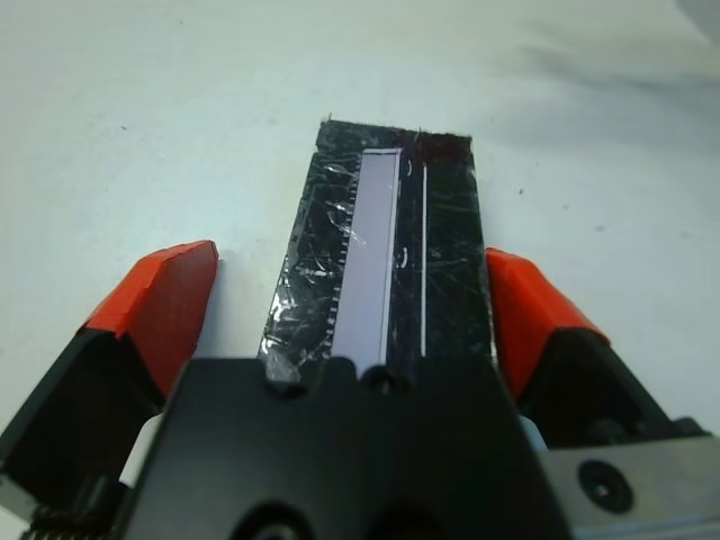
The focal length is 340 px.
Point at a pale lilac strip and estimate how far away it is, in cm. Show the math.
Position in the image: (370, 252)
Edge pixels: (345, 259), (391, 263)
Apparent size = sqrt((391 - 345)**2 + (263 - 259)**2) = 46 px
Real size ~ 1.3 cm
Depth = focal length * real size / apparent size = 340 * 1.3 / 46 = 9.6 cm
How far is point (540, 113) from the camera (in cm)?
16.3
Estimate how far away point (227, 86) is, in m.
0.168
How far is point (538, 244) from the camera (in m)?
0.122
